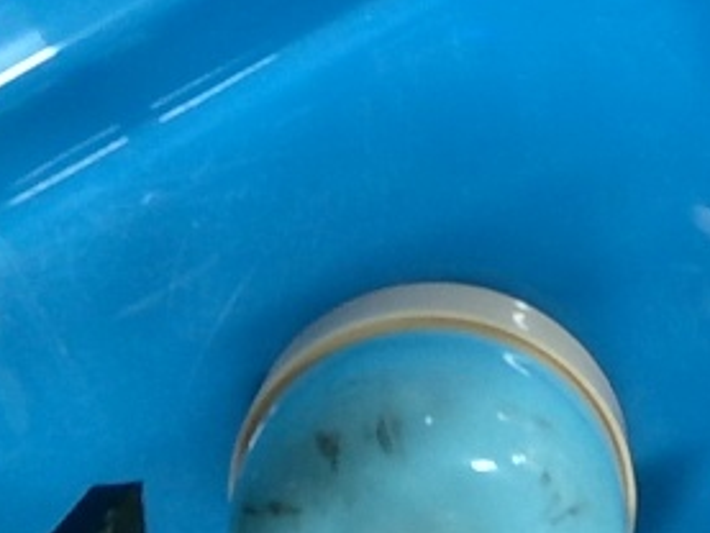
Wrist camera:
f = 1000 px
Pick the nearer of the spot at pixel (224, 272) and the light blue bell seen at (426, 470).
Pretty sure it's the light blue bell seen at (426, 470).

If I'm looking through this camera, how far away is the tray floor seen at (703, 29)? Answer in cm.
14.6 centimeters from the camera.

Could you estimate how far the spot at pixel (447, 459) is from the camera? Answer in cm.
14.0 centimeters or so.

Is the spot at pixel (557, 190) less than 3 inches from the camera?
no

